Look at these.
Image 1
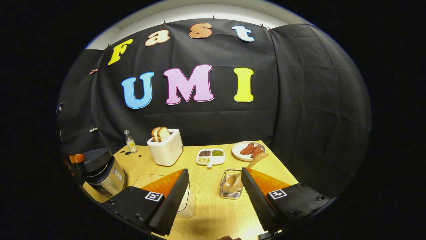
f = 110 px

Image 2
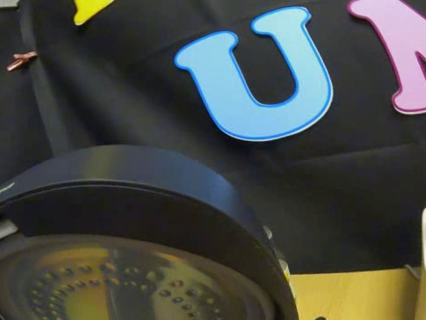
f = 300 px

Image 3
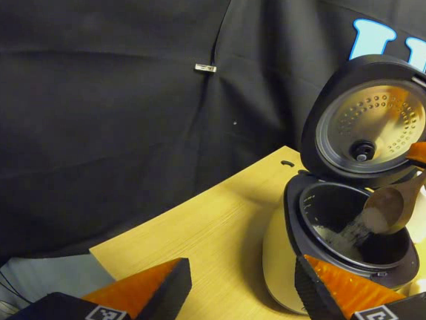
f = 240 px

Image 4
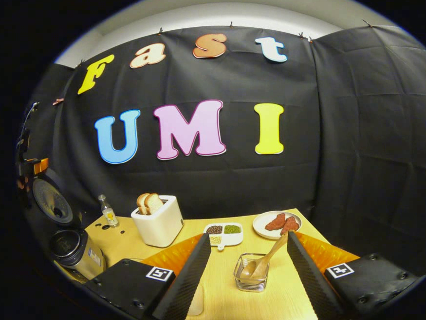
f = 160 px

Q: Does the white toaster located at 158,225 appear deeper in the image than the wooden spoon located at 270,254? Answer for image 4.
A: Yes.
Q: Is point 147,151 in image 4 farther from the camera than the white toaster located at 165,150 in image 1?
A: Yes.
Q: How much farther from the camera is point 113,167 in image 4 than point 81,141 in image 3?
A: 10.8 cm.
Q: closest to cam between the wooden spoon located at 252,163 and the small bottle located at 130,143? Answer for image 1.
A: The wooden spoon.
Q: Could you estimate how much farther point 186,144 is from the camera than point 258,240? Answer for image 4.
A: Roughly 30.2 cm.
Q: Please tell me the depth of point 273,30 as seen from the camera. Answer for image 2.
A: Roughly 55.1 cm.
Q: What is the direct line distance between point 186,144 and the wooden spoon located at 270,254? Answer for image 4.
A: Roughly 64.5 cm.
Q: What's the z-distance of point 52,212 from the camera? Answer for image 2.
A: Roughly 9.2 cm.
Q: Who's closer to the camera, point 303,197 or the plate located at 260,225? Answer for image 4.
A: The plate located at 260,225.
